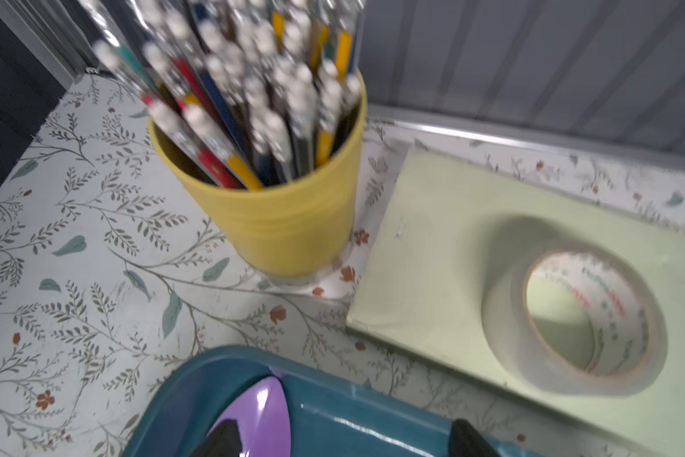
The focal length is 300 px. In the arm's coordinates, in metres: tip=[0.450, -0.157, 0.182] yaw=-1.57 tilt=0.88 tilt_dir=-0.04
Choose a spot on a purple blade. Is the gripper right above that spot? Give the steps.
Purple blade: pixel (259, 408)
Going straight down, the gripper lands at: (334, 415)
Offset right in the image ≈ -0.059 m
Offset up in the image ≈ 0.005 m
Image right, in the arm's axes = (cos(yaw), sin(yaw)) = (cos(-1.57), sin(-1.57)) = (0.001, -1.000)
Image up, in the arm's axes = (-sin(yaw), cos(yaw)) = (1.000, 0.001)
Move = offset right × image right + offset up × image up = -0.059 × (0.001, -1.000) + 0.005 × (1.000, 0.001) = (0.005, 0.059) m
New position = tip + move = (0.450, -0.157) + (0.005, 0.059) = (0.455, -0.098) m
Length of the move = √(0.005² + 0.059²) = 0.059 m
Lined up (within 0.02 m)? 0.059 ≥ 0.02, so no
